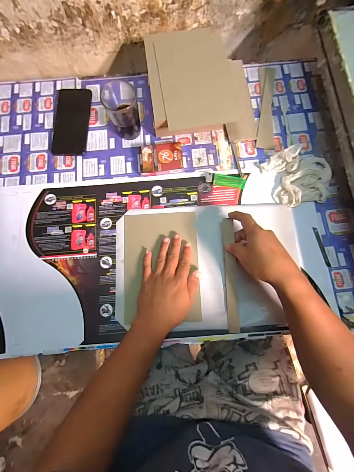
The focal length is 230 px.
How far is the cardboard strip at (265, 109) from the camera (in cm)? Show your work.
Edges: (265, 67), (265, 149)
Real size ≈ 18.3 cm
Apparent size = 149 − 67 = 82 px
Distance = focal length × real size / apparent size = 230 × 18.3 / 82 = 51.3 cm
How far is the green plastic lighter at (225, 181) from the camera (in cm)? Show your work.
Edges: (204, 175), (246, 181)
Real size ≈ 8.8 cm
Apparent size = √((246 − 204)² + (181 − 175)²) = 42 px
Distance = focal length × real size / apparent size = 230 × 8.8 / 42 = 48.2 cm
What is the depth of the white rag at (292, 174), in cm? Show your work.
Edges: (271, 194), (330, 166)
Real size ≈ 13.1 cm
Apparent size = √((330 − 271)² + (194 − 166)²) = 65 px
Distance = focal length × real size / apparent size = 230 × 13.1 / 65 = 46.4 cm
